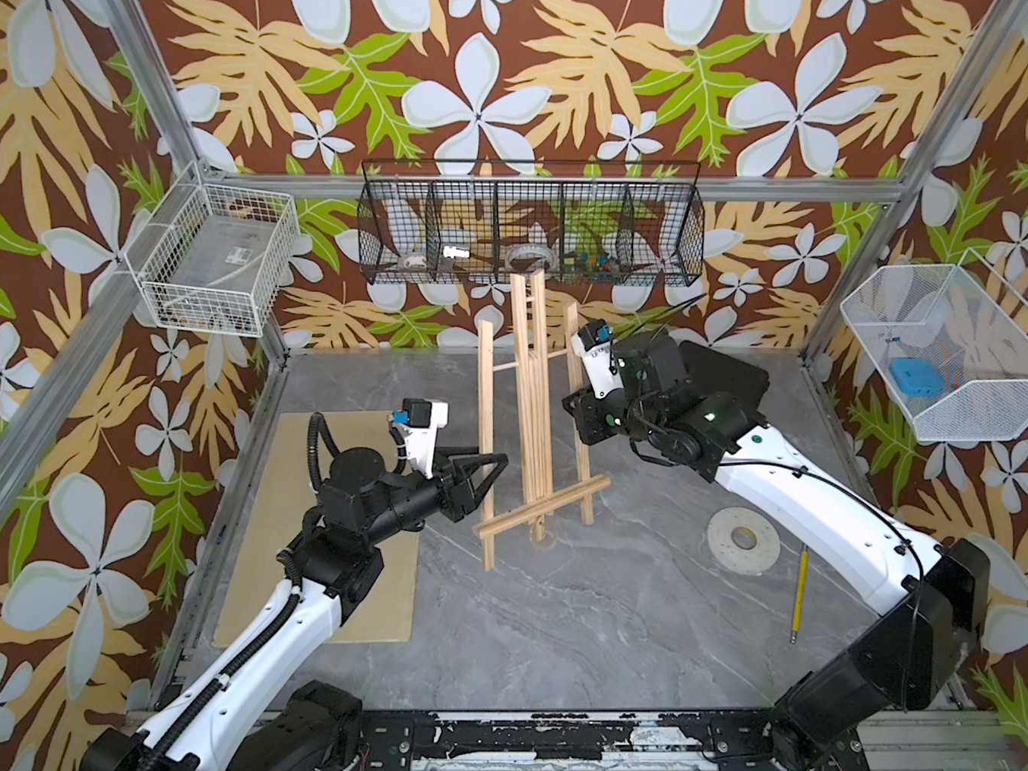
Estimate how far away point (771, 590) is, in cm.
90.1
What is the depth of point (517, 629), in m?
0.86
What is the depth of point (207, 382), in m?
1.00
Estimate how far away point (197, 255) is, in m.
0.87
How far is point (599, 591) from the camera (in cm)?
89.8
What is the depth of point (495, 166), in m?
0.94
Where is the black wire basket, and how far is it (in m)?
(433, 221), 0.983 m
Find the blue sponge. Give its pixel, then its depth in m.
(918, 379), 0.829 m
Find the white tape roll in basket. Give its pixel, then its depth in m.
(530, 255), 1.000 m
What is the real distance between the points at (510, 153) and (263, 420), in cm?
73.0
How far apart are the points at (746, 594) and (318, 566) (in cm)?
67.3
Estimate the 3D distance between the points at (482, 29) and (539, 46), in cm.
8.2
